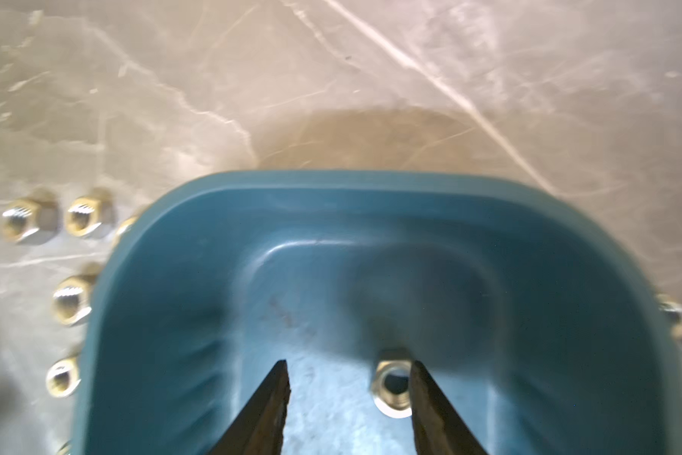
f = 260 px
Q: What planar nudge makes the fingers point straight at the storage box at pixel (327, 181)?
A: 0.6cm to the left, 6.6cm up
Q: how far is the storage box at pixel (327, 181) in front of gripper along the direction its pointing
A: 1.1cm
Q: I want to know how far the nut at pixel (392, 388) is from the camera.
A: 12.8cm
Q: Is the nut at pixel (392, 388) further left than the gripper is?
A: No
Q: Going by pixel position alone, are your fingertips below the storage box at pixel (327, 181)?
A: Yes
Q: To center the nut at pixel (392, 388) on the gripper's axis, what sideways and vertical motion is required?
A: 2.3cm to the right, 3.6cm down
